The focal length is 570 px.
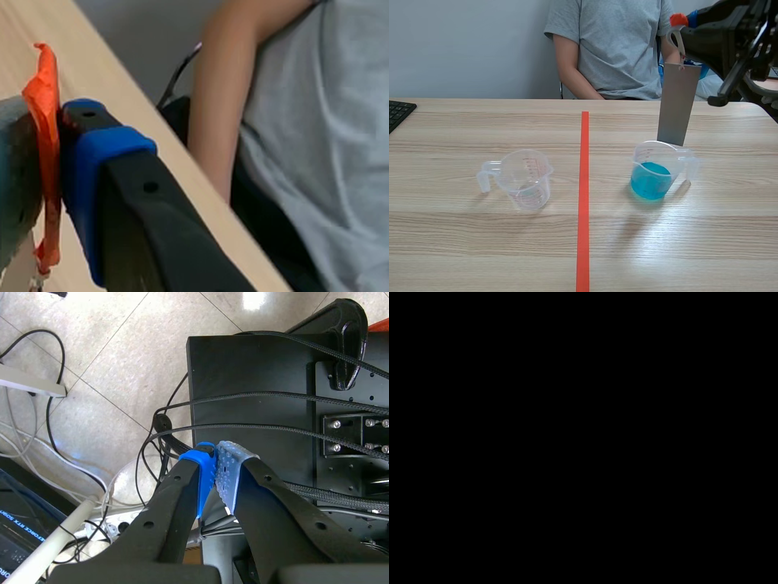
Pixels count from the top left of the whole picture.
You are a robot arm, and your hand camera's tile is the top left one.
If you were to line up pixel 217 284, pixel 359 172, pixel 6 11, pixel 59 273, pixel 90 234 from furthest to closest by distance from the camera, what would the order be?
1. pixel 359 172
2. pixel 6 11
3. pixel 59 273
4. pixel 90 234
5. pixel 217 284

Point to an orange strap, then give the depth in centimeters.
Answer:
(44,142), 11.5 centimeters

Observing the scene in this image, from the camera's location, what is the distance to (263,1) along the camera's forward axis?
0.790 meters

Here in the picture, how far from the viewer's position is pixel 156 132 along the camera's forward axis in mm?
557

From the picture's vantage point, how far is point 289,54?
80.0 cm

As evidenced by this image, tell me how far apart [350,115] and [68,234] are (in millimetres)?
439

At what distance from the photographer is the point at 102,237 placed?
105 millimetres

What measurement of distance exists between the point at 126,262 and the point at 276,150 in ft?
2.323

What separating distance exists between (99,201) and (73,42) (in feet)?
1.576

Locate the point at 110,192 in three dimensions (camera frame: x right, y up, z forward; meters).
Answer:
(-0.014, -0.008, 0.095)

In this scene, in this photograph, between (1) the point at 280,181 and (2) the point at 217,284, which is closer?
(2) the point at 217,284

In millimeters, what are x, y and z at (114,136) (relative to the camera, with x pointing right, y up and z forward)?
(-15, 2, 104)

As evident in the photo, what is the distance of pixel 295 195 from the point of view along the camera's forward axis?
0.770m

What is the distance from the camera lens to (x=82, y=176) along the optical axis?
10.6cm

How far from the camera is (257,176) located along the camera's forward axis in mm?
781

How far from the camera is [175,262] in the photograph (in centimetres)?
7.4

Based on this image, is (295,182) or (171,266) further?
(295,182)

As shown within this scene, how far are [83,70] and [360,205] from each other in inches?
16.64
